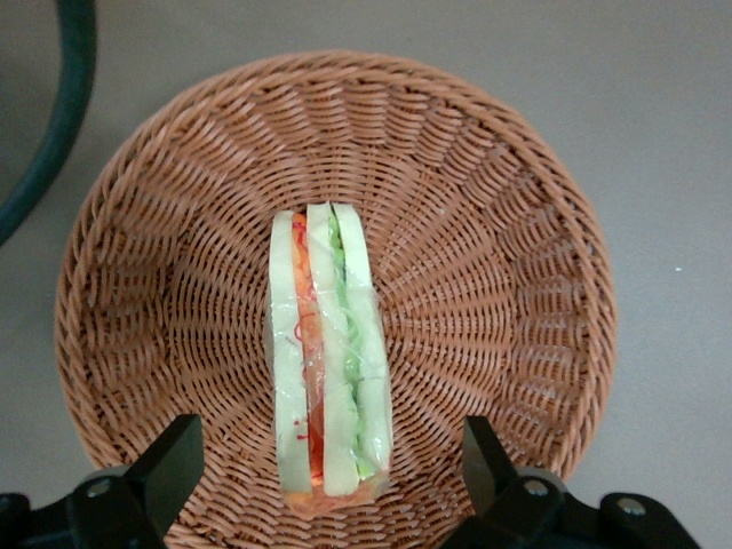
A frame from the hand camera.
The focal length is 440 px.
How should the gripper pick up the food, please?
Gently, by its sides, without squeezing.
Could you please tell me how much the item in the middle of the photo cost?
Sorry, the photo can't tell.
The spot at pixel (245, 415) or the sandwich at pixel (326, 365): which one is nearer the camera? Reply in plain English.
Closer: the sandwich at pixel (326, 365)
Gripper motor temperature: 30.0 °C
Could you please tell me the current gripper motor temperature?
30.0 °C
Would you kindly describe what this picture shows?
A wrapped sandwich lies in a round woven wicker basket on a plain grey surface, with two black gripper fingers at the bottom and part of a dark green curved object at the upper left.
